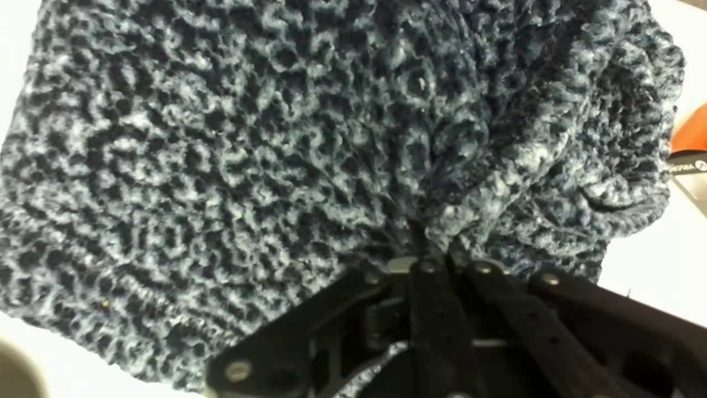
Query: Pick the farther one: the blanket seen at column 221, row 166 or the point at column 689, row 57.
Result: the point at column 689, row 57
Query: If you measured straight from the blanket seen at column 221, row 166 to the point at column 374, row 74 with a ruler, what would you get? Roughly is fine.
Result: 0.07 meters
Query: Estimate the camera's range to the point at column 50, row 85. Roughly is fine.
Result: 0.16 meters
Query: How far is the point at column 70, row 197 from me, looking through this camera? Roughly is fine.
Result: 0.16 meters
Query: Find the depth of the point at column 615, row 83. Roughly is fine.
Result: 0.16 meters
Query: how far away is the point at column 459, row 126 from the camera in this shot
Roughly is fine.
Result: 0.15 meters
